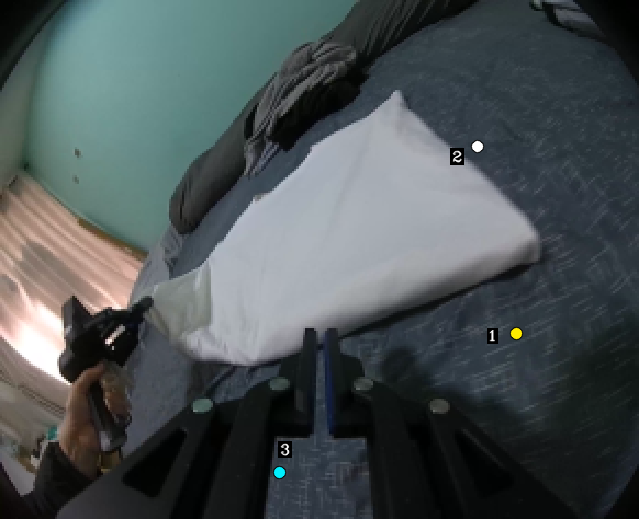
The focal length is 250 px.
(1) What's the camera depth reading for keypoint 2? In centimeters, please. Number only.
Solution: 15.5
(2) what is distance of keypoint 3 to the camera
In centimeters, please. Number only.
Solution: 14.2
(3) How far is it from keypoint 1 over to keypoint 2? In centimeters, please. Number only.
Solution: 15.6
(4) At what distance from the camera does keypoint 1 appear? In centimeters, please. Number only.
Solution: 9.0
